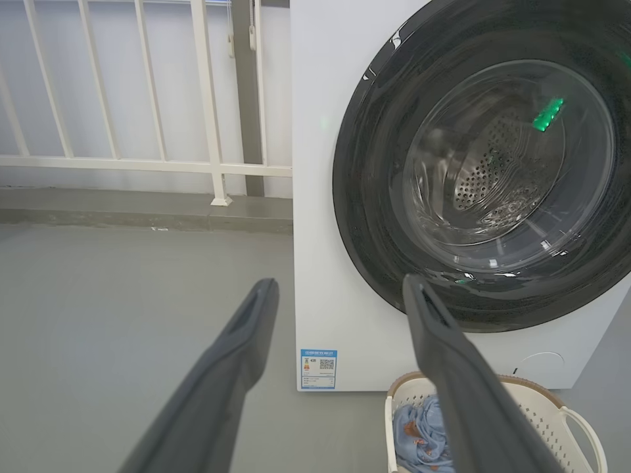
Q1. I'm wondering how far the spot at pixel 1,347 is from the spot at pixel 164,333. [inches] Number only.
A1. 12.9

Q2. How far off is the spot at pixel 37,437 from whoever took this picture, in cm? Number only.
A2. 56.4

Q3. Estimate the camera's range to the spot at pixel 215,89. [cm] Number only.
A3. 104.7

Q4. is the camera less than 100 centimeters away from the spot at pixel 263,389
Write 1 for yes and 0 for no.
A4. 1

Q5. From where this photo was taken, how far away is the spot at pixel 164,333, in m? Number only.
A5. 0.784

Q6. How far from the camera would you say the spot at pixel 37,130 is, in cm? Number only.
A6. 118.4

